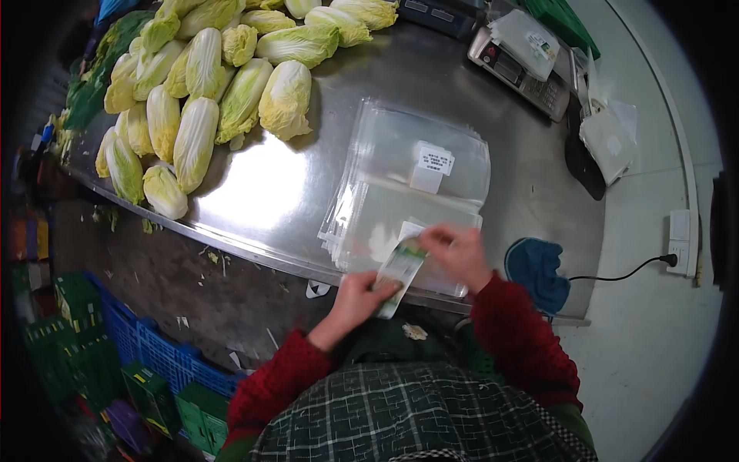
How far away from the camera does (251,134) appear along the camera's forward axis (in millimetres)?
447

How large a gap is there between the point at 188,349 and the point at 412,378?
62.05 inches

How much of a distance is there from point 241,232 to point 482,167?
0.515m

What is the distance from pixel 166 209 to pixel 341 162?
40.7 centimetres

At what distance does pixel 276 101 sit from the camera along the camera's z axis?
0.351 meters

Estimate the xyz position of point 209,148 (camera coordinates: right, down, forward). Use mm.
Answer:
(-322, -169, 380)

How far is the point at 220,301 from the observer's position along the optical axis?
3.766 feet

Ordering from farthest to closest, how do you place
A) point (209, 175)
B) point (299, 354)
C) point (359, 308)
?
point (209, 175), point (359, 308), point (299, 354)

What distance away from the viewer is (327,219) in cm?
45.1

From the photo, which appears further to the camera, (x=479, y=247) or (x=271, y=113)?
(x=271, y=113)

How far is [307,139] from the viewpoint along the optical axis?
451 mm

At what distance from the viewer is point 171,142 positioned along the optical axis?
36.6 cm

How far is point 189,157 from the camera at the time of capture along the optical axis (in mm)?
345

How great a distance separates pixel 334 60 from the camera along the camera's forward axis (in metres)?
0.475

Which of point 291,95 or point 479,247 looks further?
point 291,95

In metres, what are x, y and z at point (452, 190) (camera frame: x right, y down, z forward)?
(0.170, -0.083, 0.454)

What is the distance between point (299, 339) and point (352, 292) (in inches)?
4.25

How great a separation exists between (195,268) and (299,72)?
1.285 metres

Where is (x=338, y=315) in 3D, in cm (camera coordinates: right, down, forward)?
(-4.4, 12.3, 33.0)

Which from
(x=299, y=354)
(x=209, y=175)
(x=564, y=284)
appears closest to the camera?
(x=299, y=354)

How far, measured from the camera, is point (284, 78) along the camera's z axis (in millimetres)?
350

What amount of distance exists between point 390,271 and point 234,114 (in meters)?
0.420
